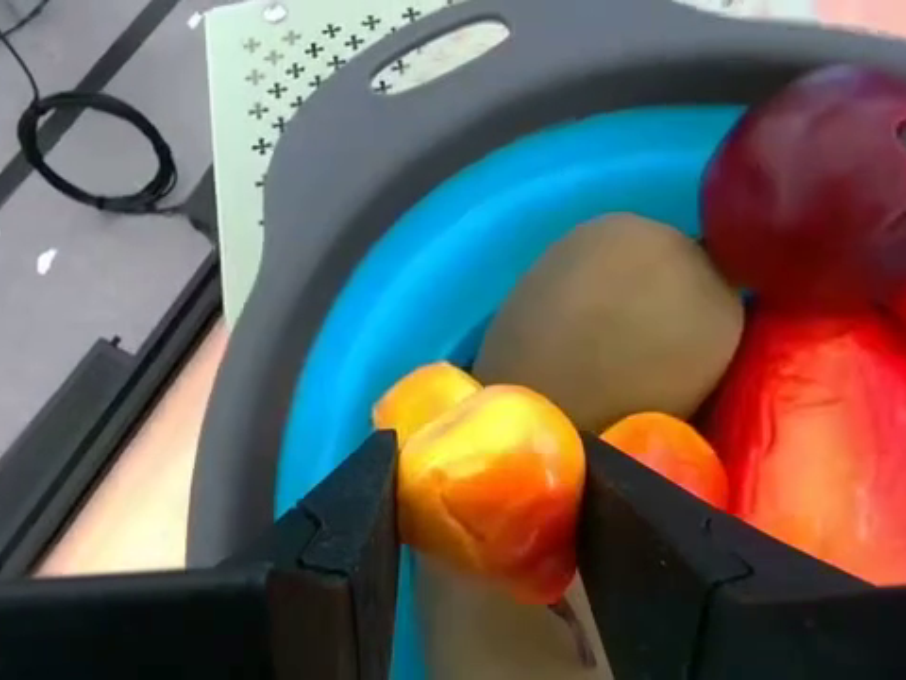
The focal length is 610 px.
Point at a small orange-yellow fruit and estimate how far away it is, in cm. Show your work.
Location: (493, 486)
Edges: (480, 580), (500, 385)
Apparent size = sqrt((500 - 480)^2 + (580 - 385)^2) = 196 px
Real size ≈ 2.9 cm
Distance from the camera = focal length * real size / apparent size = 610 * 2.9 / 196 = 9.0 cm
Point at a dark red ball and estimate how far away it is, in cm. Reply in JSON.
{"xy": [835, 180], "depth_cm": 10.9}
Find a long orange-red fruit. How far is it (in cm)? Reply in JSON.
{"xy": [850, 454], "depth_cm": 12.2}
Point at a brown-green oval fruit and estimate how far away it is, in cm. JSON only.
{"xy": [610, 323], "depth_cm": 13.2}
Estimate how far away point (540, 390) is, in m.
0.14
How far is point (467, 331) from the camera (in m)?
0.16
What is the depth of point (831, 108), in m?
0.11
